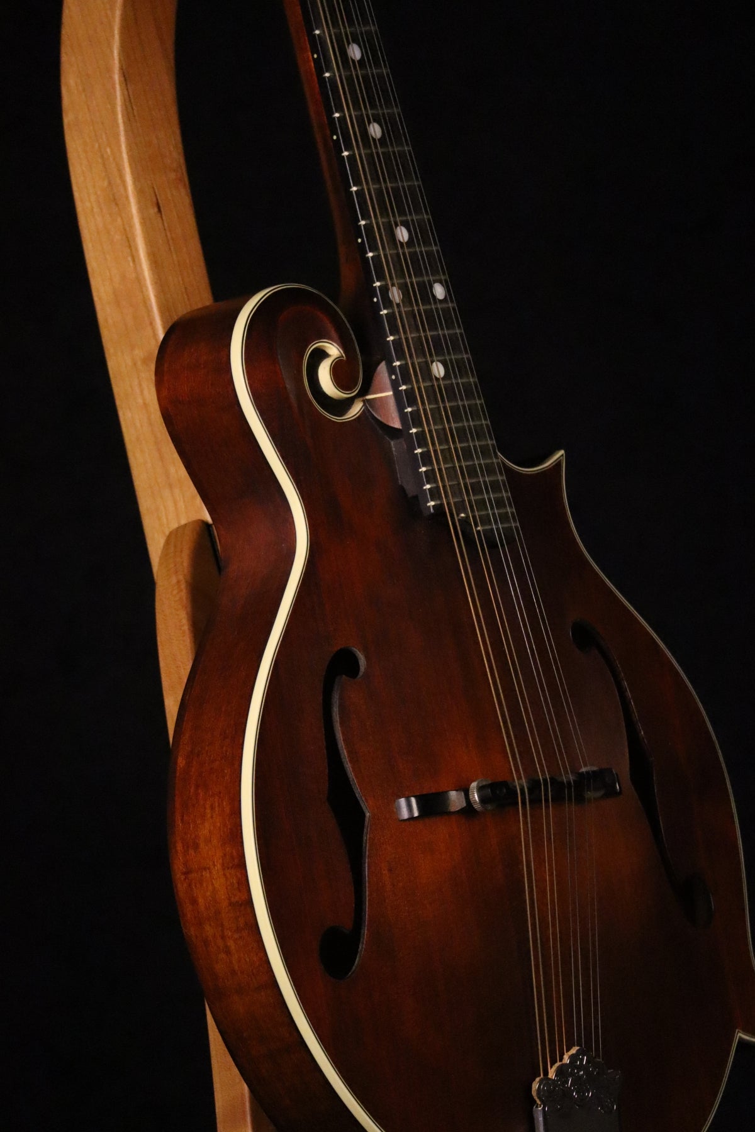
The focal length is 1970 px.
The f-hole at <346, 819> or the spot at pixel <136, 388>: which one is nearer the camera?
f-hole at <346, 819>
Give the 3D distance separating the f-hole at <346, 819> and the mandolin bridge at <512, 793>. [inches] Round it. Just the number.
3
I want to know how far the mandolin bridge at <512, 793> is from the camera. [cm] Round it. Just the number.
72
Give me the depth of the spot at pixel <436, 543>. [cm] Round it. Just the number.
76
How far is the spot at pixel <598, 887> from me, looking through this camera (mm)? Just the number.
748
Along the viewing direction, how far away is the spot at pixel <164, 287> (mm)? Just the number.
805
